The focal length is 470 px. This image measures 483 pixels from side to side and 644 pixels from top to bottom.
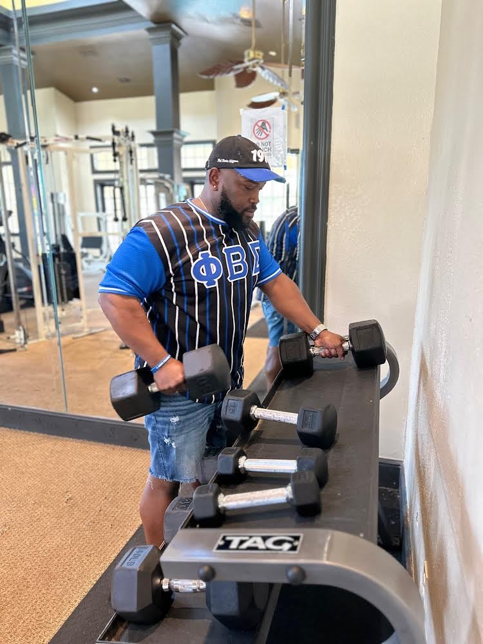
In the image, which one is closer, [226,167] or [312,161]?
[226,167]

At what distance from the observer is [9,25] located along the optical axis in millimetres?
3104

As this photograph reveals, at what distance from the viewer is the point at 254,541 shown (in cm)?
70

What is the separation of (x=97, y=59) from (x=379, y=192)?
8.20 meters

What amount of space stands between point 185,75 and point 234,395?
8985mm

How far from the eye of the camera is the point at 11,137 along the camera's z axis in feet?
14.5

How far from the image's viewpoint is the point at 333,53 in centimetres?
184

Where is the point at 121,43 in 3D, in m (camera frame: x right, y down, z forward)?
(-1.90, -4.41, 7.37)

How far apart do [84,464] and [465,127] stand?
7.74 feet

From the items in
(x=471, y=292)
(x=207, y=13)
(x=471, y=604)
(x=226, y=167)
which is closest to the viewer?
(x=471, y=604)

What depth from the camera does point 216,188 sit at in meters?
1.43

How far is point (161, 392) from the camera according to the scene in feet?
4.41

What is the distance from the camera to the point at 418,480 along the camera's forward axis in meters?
1.53

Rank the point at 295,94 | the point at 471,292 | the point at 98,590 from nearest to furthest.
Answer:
the point at 471,292, the point at 98,590, the point at 295,94

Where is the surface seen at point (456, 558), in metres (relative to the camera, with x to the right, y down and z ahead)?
(0.40, 0.44, 0.86)

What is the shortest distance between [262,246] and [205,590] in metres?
1.10

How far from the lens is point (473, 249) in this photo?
90 centimetres

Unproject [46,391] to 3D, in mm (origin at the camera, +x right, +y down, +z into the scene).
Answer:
(-1472, 523, 3521)

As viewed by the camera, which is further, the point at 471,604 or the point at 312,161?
the point at 312,161

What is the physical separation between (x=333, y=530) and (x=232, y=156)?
3.46ft

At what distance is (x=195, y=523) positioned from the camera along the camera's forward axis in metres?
0.82

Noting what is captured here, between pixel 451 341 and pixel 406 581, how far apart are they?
567mm

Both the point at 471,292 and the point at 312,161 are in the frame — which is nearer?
the point at 471,292
